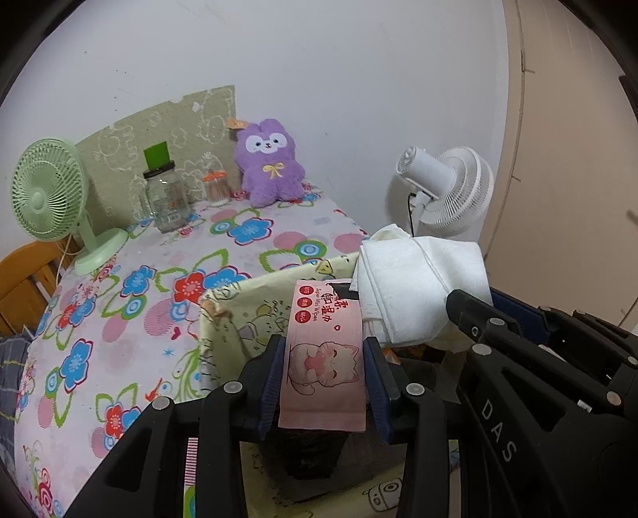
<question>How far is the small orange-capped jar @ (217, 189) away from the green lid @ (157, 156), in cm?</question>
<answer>About 16.5 centimeters apart.</answer>
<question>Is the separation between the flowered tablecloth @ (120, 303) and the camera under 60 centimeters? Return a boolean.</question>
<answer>true</answer>
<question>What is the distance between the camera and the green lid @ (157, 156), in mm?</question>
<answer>About 350 millimeters.</answer>
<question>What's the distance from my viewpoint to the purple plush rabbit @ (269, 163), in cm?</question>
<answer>Close to 45.5 centimeters.</answer>
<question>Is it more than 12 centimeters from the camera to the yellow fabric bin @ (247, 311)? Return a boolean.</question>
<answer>true</answer>
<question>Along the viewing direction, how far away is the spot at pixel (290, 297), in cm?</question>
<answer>The camera is 17.5 centimeters from the spot at pixel (290, 297).</answer>
